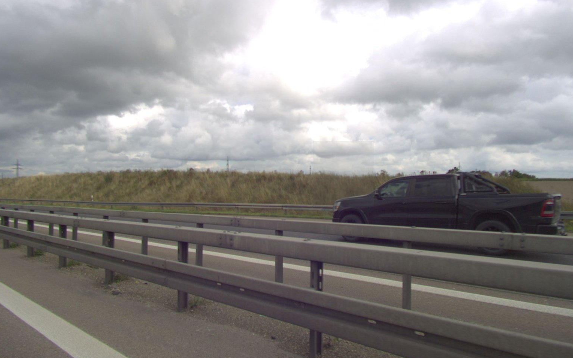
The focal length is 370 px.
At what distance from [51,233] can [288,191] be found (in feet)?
91.3

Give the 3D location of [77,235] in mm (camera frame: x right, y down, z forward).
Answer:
(-7591, 1989, 13212)

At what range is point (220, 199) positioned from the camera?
4327 centimetres

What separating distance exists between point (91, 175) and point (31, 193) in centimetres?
1900

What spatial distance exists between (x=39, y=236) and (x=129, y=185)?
48.4 m

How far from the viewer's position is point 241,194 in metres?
42.6

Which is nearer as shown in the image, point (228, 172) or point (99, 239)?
point (99, 239)

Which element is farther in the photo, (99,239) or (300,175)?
(300,175)

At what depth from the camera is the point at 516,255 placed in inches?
92.4

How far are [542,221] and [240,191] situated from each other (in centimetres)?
3699

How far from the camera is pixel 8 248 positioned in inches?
377

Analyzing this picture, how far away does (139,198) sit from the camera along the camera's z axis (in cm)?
5118

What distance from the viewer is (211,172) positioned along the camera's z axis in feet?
162

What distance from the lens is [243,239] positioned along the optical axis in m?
11.8

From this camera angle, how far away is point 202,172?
5076 centimetres

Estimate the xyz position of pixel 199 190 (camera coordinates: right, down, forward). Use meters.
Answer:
(-11.17, 1.46, 47.17)

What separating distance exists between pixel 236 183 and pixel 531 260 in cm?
4367

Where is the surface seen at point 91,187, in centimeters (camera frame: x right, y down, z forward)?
(-3415, 145, 6405)

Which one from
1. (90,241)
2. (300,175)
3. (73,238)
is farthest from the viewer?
(300,175)

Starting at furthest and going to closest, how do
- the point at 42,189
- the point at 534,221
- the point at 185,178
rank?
the point at 42,189 → the point at 185,178 → the point at 534,221

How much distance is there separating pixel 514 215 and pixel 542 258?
722 centimetres

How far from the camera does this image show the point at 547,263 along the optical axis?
2.16 m

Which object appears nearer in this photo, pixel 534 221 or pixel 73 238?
pixel 534 221
